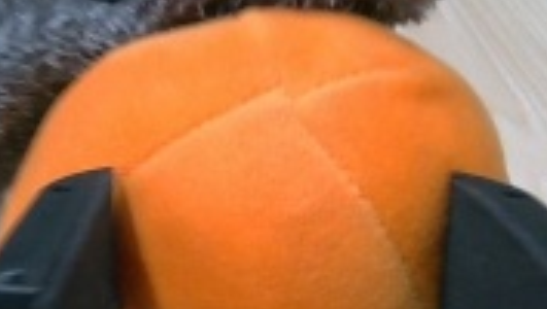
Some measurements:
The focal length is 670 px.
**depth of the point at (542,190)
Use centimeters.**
26.5

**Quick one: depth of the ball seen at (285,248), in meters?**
0.090

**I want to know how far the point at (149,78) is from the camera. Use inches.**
3.9

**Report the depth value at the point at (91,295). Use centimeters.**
8.1

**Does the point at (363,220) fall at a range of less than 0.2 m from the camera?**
Yes

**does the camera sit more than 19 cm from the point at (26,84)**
No

